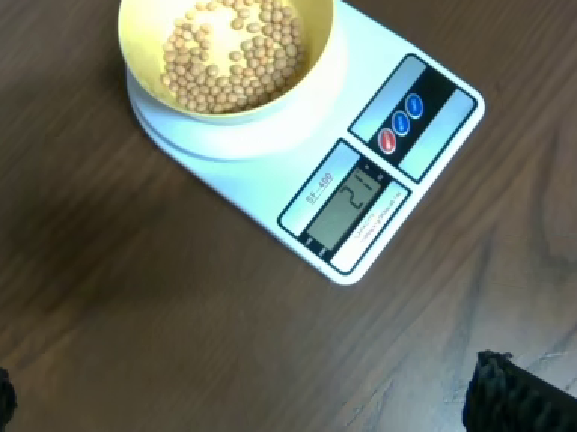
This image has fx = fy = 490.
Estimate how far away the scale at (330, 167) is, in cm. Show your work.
Real span ≈ 15.0 cm
Edges: (227, 198), (365, 15)
Span in the image = √((365 - 227)² + (198 - 15)²) = 229 px
Distance = focal length × real span / span in the image = 490 × 15.0 / 229 = 32.1 cm
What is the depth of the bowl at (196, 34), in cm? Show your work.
Real span ≈ 11.7 cm
Edges: (119, 34), (330, 34)
Span in the image = 330 - 119 = 211 px
Distance = focal length × real span / span in the image = 490 × 11.7 / 211 = 27.2 cm
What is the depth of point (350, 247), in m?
0.29
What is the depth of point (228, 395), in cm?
30.0
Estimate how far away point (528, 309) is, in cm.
29.2
